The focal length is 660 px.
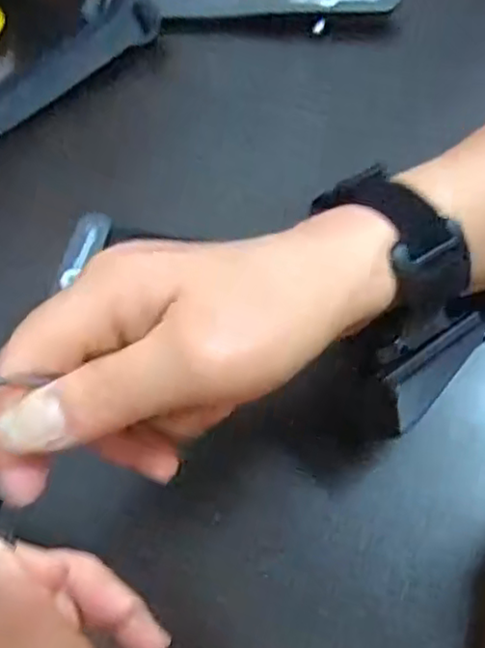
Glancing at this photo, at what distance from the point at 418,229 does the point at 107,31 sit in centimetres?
28.6

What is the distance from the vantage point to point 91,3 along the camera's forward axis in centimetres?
44.9

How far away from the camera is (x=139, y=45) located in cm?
43.1

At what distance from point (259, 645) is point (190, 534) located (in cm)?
6.0

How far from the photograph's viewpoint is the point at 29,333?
0.213 metres

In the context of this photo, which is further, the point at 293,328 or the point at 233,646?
the point at 233,646

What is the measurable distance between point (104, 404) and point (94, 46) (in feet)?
1.044

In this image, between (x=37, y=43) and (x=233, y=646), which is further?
(x=37, y=43)

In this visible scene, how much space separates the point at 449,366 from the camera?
0.283 metres

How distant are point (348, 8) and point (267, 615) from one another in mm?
351

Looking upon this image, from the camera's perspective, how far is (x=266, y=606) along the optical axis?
30.5cm

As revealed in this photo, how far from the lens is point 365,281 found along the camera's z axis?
0.238 m

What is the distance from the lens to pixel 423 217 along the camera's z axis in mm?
253

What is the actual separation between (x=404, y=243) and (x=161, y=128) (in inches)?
15.64

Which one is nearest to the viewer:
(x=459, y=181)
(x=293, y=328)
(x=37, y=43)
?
(x=293, y=328)

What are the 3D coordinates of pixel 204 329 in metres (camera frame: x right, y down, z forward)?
(-0.011, 0.002, 0.201)

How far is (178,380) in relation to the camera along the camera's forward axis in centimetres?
20.0

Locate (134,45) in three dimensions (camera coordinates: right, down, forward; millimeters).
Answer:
(-69, -176, 432)

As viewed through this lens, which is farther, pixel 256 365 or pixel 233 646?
pixel 233 646

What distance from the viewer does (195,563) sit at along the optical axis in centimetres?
30.9

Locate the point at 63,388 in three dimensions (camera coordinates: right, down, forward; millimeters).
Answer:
(-57, 21, 209)

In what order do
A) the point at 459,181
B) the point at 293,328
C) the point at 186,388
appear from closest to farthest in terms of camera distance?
the point at 186,388, the point at 293,328, the point at 459,181

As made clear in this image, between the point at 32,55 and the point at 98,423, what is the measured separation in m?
0.334
